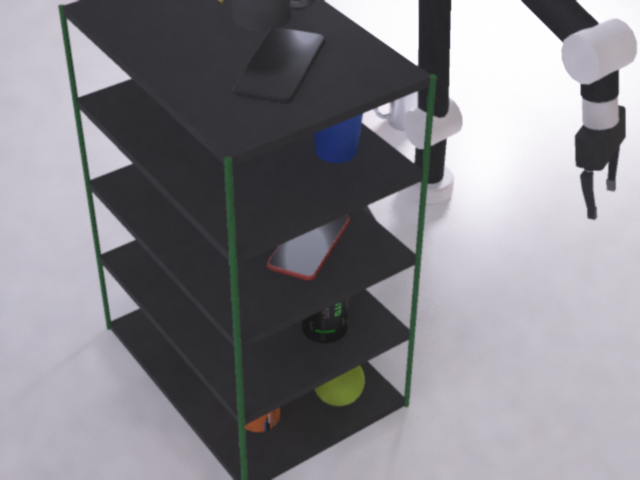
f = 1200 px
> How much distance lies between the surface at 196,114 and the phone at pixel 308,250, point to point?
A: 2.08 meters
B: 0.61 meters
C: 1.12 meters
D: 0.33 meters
D: 0.33 meters
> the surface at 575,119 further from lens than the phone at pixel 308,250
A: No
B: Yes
B: Yes
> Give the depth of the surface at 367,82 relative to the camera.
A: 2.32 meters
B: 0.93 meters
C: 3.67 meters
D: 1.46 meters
D: 1.46 meters
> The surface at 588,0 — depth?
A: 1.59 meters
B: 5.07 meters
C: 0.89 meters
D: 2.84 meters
D: 2.84 meters
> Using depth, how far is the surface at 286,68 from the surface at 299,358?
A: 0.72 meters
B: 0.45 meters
B: 0.45 meters
